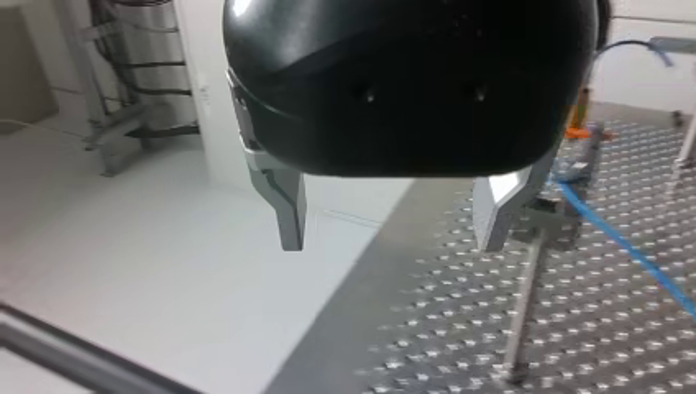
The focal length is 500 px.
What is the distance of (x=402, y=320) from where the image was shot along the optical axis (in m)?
0.350

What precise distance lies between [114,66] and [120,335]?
1046 millimetres

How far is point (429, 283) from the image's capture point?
15.06 inches

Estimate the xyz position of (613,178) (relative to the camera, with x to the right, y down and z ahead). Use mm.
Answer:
(268, -31, 516)

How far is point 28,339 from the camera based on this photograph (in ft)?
1.224

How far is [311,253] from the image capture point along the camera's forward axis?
1485mm

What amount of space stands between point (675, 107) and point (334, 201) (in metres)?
0.938

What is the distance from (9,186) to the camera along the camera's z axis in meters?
1.837

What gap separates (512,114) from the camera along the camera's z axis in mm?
83

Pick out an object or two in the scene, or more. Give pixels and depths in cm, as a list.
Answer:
- post (521, 320): 28.6 cm

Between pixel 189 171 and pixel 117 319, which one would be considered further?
pixel 189 171

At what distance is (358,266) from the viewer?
0.399m

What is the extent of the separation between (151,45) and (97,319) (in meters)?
1.062

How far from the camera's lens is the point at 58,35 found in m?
2.096

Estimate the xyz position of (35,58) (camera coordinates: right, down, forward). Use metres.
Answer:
(-1.406, -0.664, 2.219)

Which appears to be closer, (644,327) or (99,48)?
(644,327)

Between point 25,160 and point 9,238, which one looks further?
point 25,160

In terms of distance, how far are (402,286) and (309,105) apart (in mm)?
311
